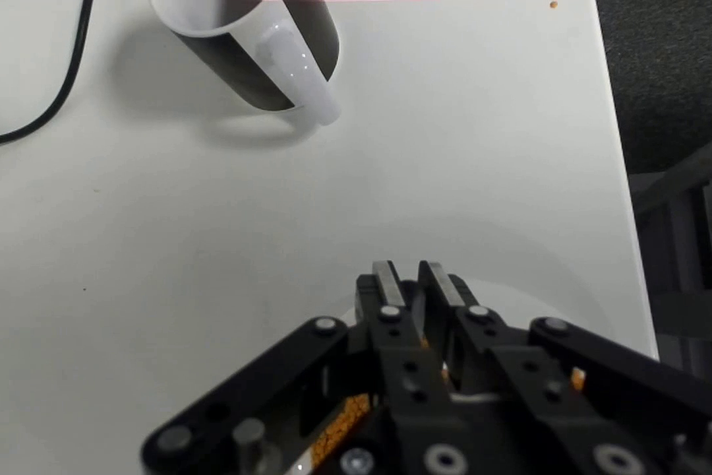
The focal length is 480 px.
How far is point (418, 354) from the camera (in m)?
0.10
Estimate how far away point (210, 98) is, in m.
0.36
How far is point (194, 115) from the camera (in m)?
0.36
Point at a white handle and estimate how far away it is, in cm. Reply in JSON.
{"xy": [283, 43], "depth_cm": 24.9}
